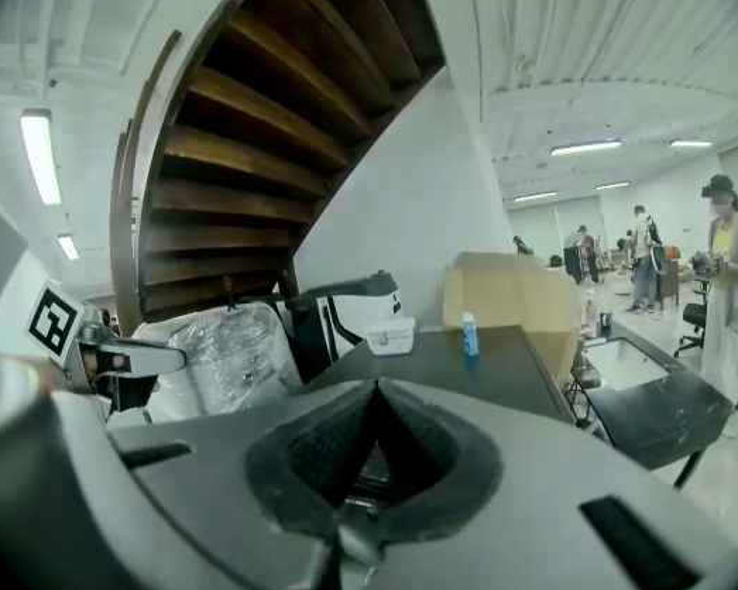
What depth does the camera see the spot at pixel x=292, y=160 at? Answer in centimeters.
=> 117.7 cm
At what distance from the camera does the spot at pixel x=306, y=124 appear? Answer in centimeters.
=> 99.3 cm
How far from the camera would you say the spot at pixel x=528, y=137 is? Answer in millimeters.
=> 2012 mm
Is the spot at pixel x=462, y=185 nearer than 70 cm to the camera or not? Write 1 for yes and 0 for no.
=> 0
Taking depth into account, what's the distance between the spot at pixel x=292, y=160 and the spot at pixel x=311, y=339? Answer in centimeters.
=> 114.1 cm
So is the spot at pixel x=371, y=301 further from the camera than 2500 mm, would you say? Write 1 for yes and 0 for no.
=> 0
